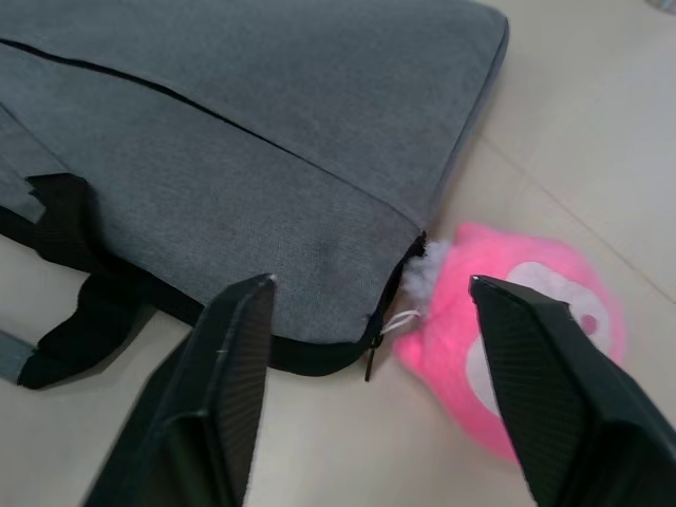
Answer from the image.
Question: Let me know the depth of the spot at (321, 78). Report lengths in meters.
Answer: 0.230

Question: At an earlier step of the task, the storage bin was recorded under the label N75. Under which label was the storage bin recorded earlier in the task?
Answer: Label N75.

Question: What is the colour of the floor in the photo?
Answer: The floor is a pale cream colour.

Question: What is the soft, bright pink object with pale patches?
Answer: A plush toy.

Question: Need depth of the spot at (55, 129) from the camera. Report lengths in meters.
Answer: 0.207

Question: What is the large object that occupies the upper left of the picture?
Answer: It is a fabric bag with straps.

